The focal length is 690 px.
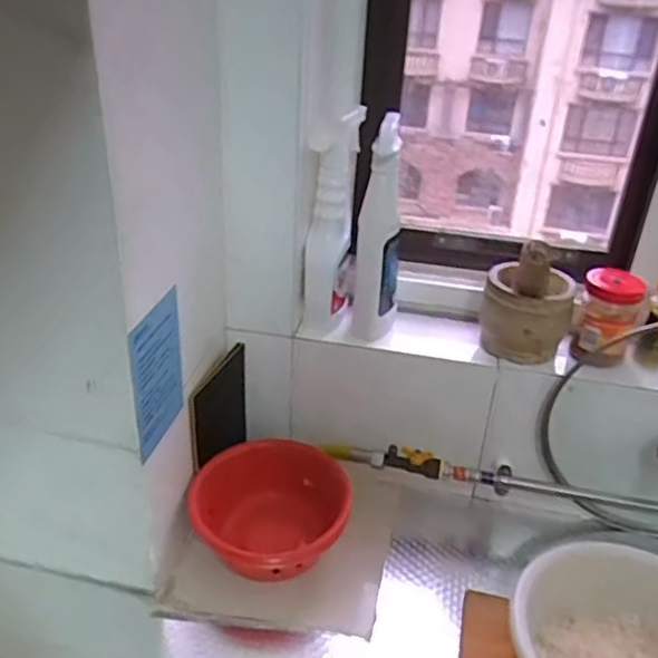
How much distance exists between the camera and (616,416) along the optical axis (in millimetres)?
803

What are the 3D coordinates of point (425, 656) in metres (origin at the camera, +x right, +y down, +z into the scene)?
(0.100, 0.341, 0.717)

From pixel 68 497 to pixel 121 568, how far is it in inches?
4.04

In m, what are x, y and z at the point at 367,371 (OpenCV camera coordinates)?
(0.048, 0.053, 0.855)

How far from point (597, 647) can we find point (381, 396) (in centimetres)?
35.5

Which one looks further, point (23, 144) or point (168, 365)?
point (168, 365)

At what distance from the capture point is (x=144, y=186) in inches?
31.59

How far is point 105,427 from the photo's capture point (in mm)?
674

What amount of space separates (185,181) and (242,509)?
15.80 inches

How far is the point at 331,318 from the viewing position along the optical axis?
2.855ft

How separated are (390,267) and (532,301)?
0.168 metres

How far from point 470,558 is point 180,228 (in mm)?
551

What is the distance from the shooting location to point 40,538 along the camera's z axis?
2.495 ft

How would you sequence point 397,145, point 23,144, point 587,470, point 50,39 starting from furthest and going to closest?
point 587,470 → point 397,145 → point 23,144 → point 50,39

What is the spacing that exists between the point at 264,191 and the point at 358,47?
201mm

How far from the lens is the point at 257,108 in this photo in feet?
2.412

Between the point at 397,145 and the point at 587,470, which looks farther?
the point at 587,470

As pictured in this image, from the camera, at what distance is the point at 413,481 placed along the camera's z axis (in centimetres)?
94.0

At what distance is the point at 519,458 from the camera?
33.52 inches

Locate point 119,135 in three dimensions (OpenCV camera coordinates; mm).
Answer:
(-234, -216, 770)

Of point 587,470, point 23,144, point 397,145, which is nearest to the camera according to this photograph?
point 23,144

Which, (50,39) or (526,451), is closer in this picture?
(50,39)

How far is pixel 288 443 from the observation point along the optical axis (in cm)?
86.9
